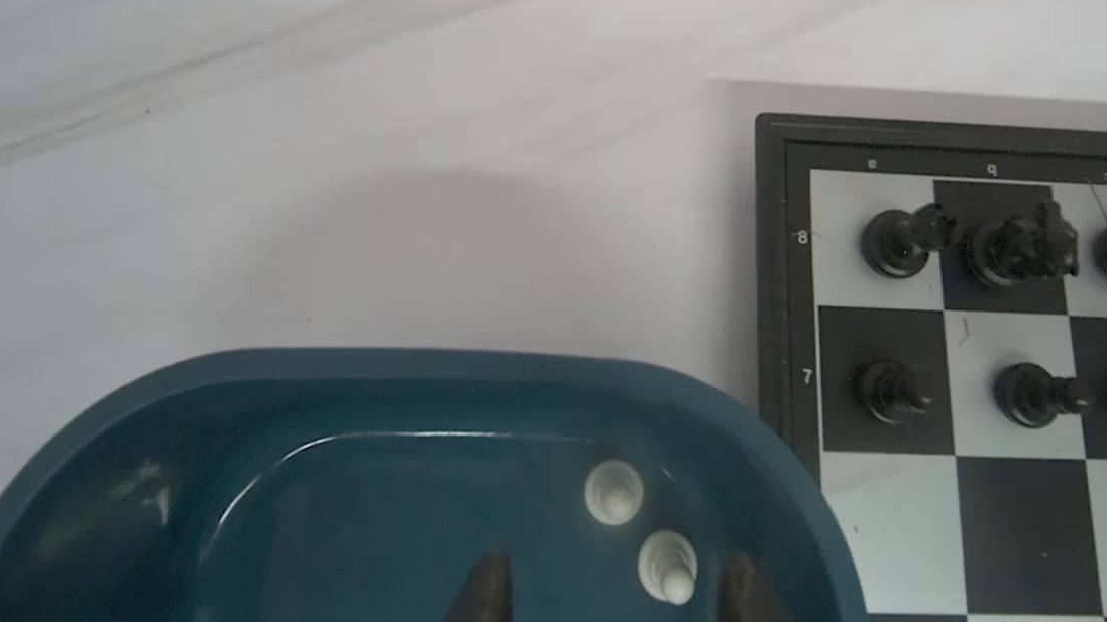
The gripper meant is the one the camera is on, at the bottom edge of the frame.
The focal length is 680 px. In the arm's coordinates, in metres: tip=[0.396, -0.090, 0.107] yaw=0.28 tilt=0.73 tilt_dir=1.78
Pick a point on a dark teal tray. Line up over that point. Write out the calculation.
Dark teal tray: pixel (77, 511)
Where the gripper would land: (590, 507)
Error right in the picture ~ -0.102 m
Error up in the picture ~ 0.005 m
Picture right, in the arm's axes = (cos(yaw), sin(yaw)) = (cos(0.28), sin(0.28)) = (0.961, 0.276)
Picture up, in the arm's axes = (-sin(yaw), cos(yaw)) = (-0.276, 0.961)
Move = error right * picture right + error up * picture up = -0.102 * (0.961, 0.276) + 0.005 * (-0.276, 0.961) = (-0.099, -0.023) m
Target = tip + move = (0.396, -0.090) + (-0.099, -0.023) = (0.297, -0.113) m
Distance to move = sqrt((-0.099)**2 + (-0.023)**2) = 0.102 m
Lined up to begin with (within 0.02 m)? 0.102 >= 0.02, so no
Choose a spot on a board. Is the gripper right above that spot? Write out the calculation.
Board: pixel (776, 271)
Where the gripper would land: (590, 507)
Error right in the picture ~ 0.050 m
Error up in the picture ~ 0.057 m
Picture right, in the arm's axes = (cos(yaw), sin(yaw)) = (cos(0.28), sin(0.28)) = (0.961, 0.276)
Picture up, in the arm's axes = (-sin(yaw), cos(yaw)) = (-0.276, 0.961)
Move = error right * picture right + error up * picture up = 0.050 * (0.961, 0.276) + 0.057 * (-0.276, 0.961) = (0.032, 0.069) m
Target = tip + move = (0.396, -0.090) + (0.032, 0.069) = (0.428, -0.021) m
Distance to move = sqrt(0.032**2 + 0.069**2) = 0.076 m
Lined up (within 0.02 m)? 0.076 >= 0.02, so no
